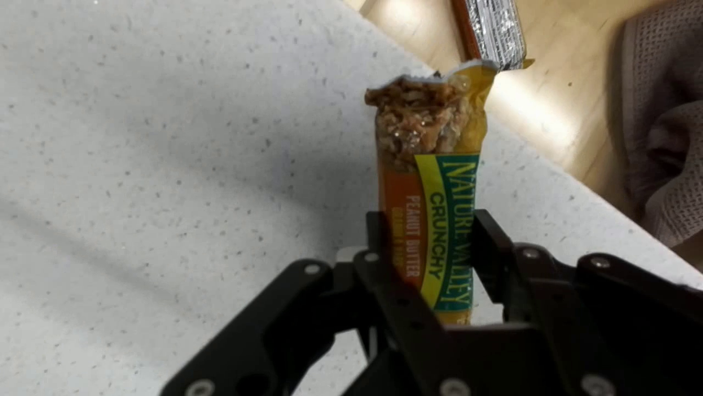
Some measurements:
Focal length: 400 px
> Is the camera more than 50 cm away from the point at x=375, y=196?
Nope.
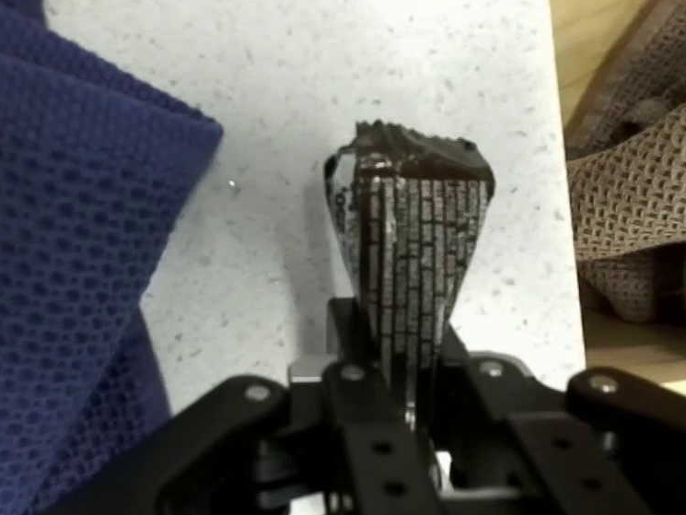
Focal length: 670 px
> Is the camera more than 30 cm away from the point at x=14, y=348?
Nope.
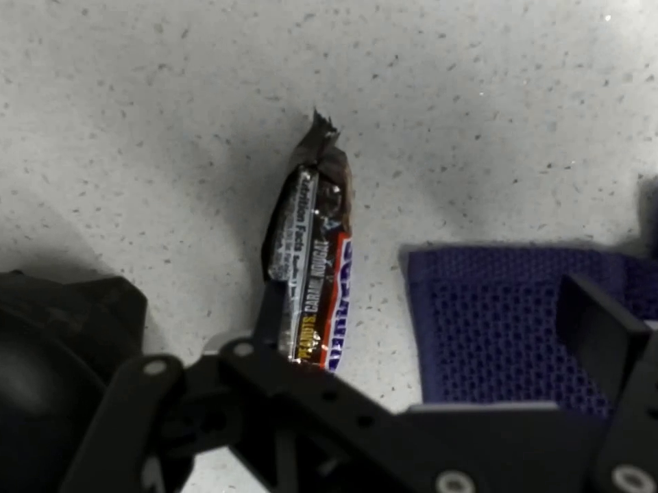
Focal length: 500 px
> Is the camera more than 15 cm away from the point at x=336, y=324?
Yep.
